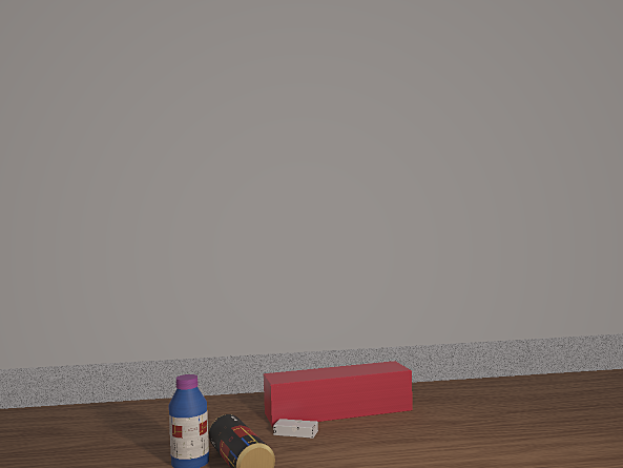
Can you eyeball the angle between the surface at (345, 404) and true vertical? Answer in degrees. approx. 0°
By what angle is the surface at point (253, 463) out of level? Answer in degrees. approx. 90°
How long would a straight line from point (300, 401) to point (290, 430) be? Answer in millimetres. approx. 63 mm
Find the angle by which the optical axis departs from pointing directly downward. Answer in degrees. approx. 89°
